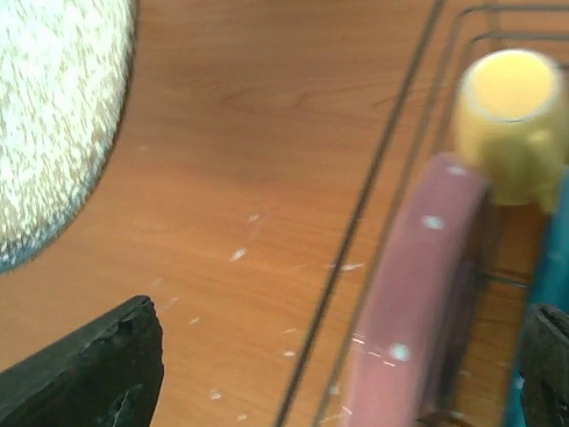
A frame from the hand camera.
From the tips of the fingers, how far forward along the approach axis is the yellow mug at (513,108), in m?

Approx. 0.187 m.

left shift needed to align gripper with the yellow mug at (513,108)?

No.

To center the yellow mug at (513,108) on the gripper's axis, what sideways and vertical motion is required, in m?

Right 0.102 m; down 0.025 m.

